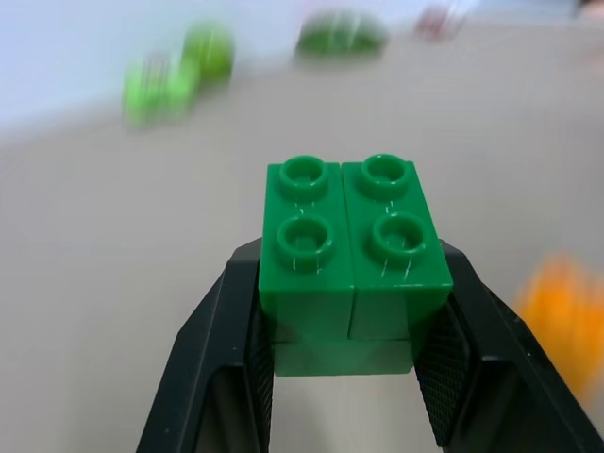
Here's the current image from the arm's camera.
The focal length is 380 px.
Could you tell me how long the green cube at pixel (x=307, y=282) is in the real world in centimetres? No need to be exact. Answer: 4cm
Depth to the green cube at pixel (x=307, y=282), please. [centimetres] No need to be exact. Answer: 6cm
